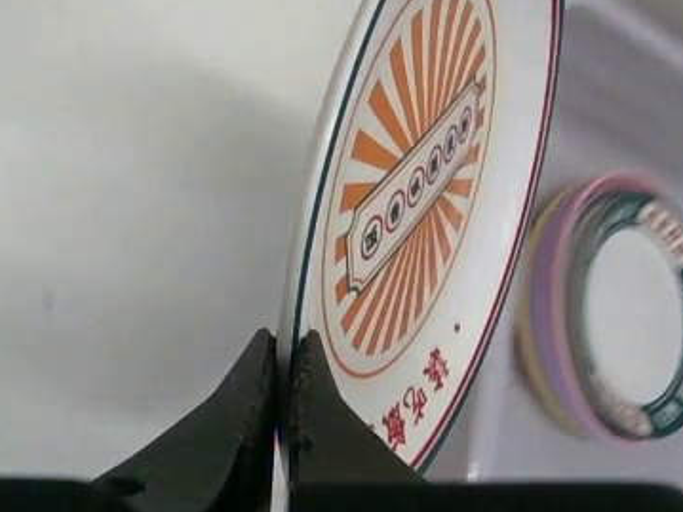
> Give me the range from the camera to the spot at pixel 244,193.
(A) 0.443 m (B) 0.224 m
(A) 0.443 m
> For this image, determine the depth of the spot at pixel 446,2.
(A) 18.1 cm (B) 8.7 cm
(A) 18.1 cm
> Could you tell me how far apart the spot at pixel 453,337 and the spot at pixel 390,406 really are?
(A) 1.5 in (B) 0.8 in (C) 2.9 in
(A) 1.5 in
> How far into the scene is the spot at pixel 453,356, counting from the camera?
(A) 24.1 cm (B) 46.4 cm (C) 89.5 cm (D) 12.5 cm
(A) 24.1 cm
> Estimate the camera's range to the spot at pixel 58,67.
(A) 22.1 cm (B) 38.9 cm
(B) 38.9 cm
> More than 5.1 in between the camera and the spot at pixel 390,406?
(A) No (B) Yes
(B) Yes
